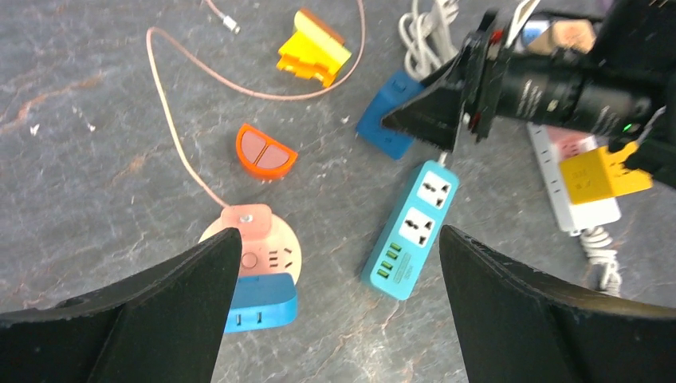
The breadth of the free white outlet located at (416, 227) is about 1.3 in.
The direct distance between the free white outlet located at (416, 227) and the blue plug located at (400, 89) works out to 5.9 in.
